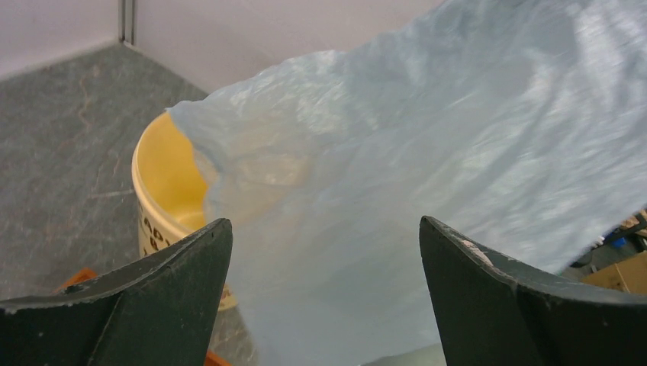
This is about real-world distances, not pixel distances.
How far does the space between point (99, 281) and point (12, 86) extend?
789mm

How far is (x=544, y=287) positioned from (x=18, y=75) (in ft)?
2.94

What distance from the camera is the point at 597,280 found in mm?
2507

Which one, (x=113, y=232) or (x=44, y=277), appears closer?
(x=44, y=277)

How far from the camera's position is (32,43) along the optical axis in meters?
0.66

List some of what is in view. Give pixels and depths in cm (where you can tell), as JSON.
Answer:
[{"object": "bag", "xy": [427, 152]}, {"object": "bin", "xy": [164, 175], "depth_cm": 47.6}]

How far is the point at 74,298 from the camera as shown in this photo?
6.8 cm

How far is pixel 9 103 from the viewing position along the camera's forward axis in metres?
0.59

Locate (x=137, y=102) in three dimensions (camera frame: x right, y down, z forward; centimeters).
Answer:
(-42.4, -18.1, 72.5)

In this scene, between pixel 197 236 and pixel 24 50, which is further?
pixel 24 50

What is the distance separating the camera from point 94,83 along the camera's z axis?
70.8cm

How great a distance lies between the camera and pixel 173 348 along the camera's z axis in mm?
93

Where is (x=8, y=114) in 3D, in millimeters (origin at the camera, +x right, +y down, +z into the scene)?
(-569, -123, 580)

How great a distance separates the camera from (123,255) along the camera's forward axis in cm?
51.5

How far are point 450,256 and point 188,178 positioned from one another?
0.50m

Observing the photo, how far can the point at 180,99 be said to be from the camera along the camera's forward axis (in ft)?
2.58

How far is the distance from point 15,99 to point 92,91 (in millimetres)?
124

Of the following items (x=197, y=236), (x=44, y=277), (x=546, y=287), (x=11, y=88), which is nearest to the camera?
(x=546, y=287)
